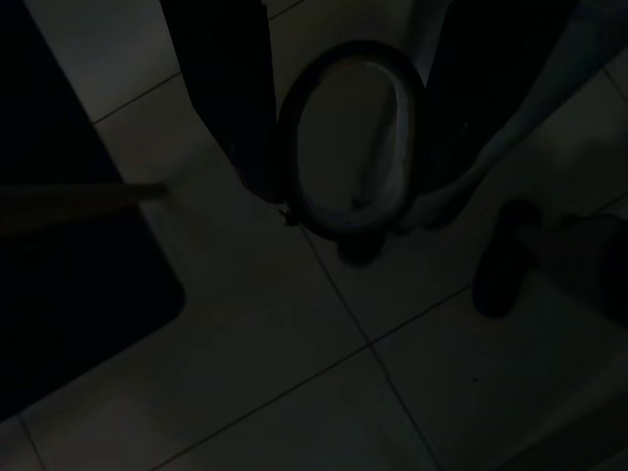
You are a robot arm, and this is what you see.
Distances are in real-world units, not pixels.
Query: How far do you reckon pixel (459, 315) is from pixel (146, 453)?
Result: roughly 59.1 centimeters
Query: distance from camera to pixel (397, 368)?
Result: roughly 68.1 centimeters
Query: Estimate how far from the lens pixel (426, 289) is.
Result: roughly 68.2 centimeters
Query: Say the depth of pixel (344, 428).
Result: roughly 68.0 centimeters
Query: Distance of pixel (146, 453) from the lens?
Result: roughly 68.7 centimeters
Query: Depth to pixel (459, 315), please.
Result: roughly 68.2 centimeters
